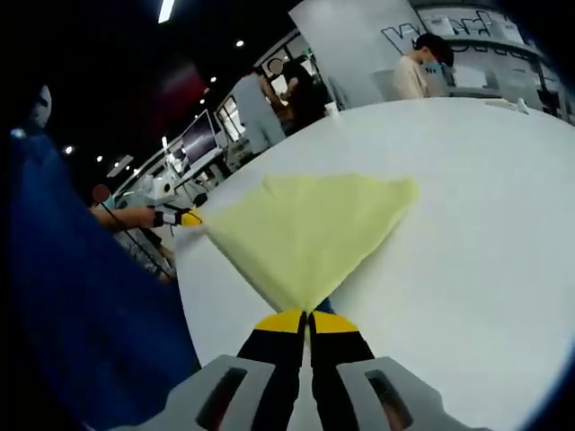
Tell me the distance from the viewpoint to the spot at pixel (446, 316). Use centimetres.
About 9.2 cm.
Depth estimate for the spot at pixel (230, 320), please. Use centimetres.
About 17.8 cm.
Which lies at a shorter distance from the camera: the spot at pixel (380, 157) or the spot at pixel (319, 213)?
The spot at pixel (319, 213).
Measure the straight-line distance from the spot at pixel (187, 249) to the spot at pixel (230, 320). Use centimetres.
About 28.9 cm.
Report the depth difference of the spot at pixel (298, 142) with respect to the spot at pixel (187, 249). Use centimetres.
About 35.3 cm.
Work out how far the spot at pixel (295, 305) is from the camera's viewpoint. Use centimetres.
About 15.7 cm.
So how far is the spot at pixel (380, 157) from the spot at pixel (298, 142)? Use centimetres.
About 50.3 cm.
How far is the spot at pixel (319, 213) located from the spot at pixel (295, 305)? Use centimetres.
About 13.4 cm.
